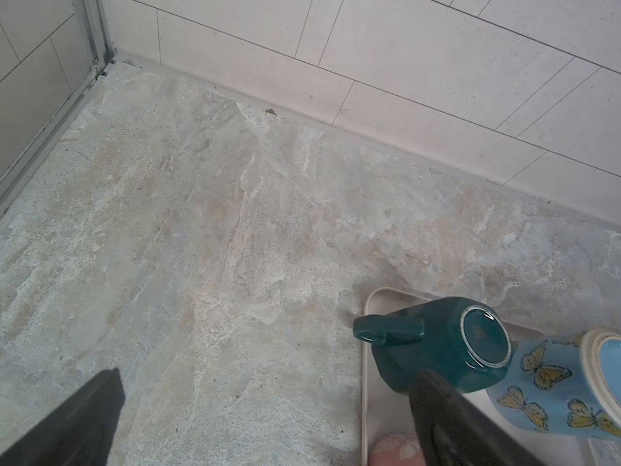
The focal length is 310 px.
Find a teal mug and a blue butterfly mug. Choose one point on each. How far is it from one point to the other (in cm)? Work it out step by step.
Teal mug: pixel (447, 335), depth ≈ 25.9 cm
Blue butterfly mug: pixel (581, 384), depth ≈ 26.4 cm
Offset in the image plane ≈ 12.6 cm
Depth offset = 26.4 − 25.9 = 0.5 cm
Distance = √(offset in the image plane² + depth offset²) = √(12.6² + 0.5²) = 12.6 cm
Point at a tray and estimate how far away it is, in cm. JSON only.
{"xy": [386, 413], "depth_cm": 32.0}
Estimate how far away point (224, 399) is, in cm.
29.8
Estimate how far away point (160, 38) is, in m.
0.485
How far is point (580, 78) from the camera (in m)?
0.403
